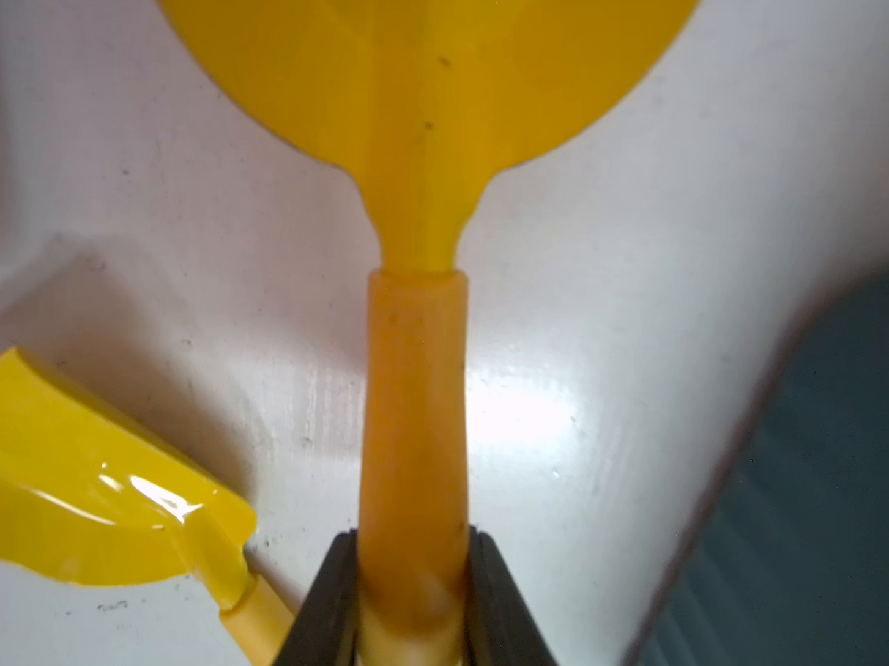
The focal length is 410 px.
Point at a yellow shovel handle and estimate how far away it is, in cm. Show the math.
Position in the image: (411, 536)
Opposite edges: (361, 480), (466, 480)
Size in the image = 466 - 361 = 105 px
Physical size ≈ 1.9 cm
Depth = focal length * physical size / size in the image = 410 * 1.9 / 105 = 7.4 cm
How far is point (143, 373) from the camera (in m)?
0.12
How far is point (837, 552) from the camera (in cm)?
10.0
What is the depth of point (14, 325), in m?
0.11
